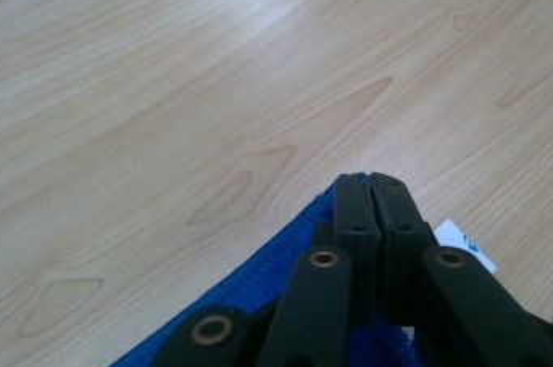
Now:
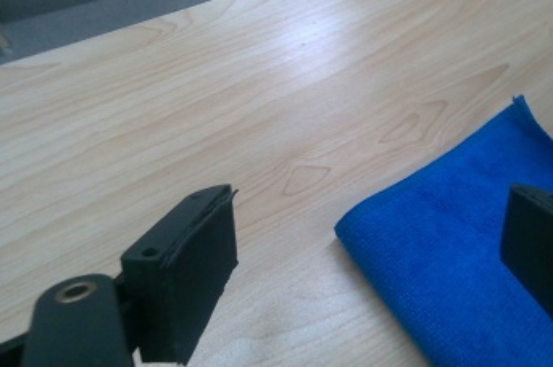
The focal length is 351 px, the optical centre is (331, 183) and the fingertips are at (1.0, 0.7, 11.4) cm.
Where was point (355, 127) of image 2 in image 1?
[153, 204]
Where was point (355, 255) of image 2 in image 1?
out of view
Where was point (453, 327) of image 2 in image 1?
out of view
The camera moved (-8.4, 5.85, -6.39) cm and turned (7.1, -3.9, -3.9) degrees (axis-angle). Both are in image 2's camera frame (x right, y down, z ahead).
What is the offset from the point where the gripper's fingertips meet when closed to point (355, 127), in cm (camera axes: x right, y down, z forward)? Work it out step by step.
Match in image 1: (153, 204)
Lens distortion: small
Corrected for the turn = (153, 204) rotated by (-7.1, 3.9, 3.9) degrees = (178, 236)
Shift in x = 178 - 355 = -177 px
Pixels from centre = 178 - 331 = -153 px
Depth = (focal length * move right - pixels from centre * move ahead) / shift = (351 * (-8.4) - (-153) * (-6.39)) / (-177) = (-2948.4 - 977.67) / (-177) = -3926.07 / (-177) = 22.2 cm
Right of the camera = (x - centre x) * depth / focal length = (355 - 331) * 22.2 / 351 = 1.5 cm
Down from the camera = (y - centre y) * depth / focal length = (127 - 183) * 22.2 / 351 = -3.5 cm
Offset = (right, down, depth) - fingertips = (1.5, -3.5, 22.2) - (1.0, 0.7, 11.4) = (0.5, -4.2, 10.8) cm
Between the fingers? no
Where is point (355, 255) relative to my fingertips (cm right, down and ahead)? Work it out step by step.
Match in image 1: out of view, so can't triangulate
Depth by eye: about 16.8 cm
Right of the camera = (x - centre x) * depth / focal length = (355 - 331) * 16.8 / 351 = 1.1 cm
Down from the camera = (y - centre y) * depth / focal length = (255 - 183) * 16.8 / 351 = 3.4 cm
Offset = (right, down, depth) - fingertips = (1.1, 3.4, 16.8) - (1.0, 0.7, 11.4) = (0.1, 2.7, 5.4) cm
Between the fingers? no
